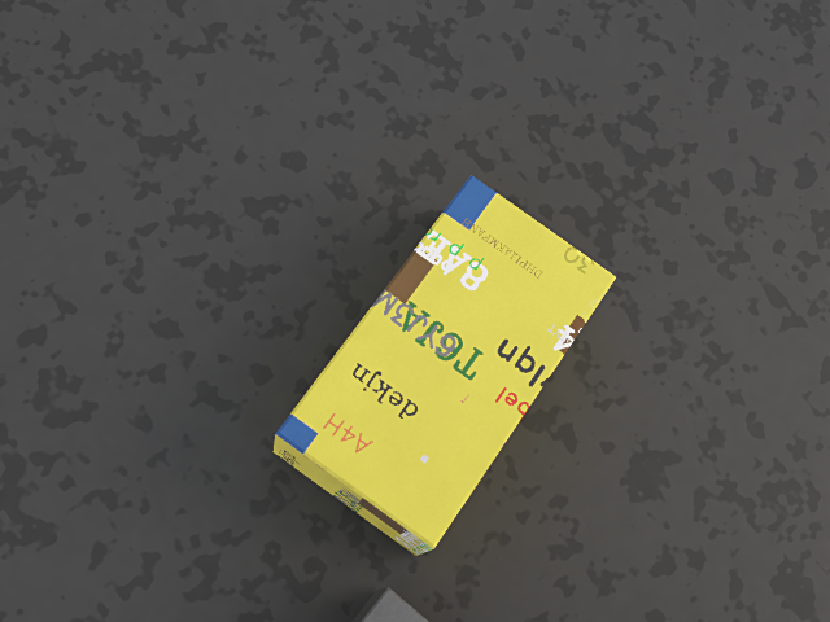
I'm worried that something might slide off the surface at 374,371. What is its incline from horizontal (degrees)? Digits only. 0
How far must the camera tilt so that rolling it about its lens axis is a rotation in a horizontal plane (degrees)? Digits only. 18
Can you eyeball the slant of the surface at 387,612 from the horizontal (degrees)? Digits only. 0
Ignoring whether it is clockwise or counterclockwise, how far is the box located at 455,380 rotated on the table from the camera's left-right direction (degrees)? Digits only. 55
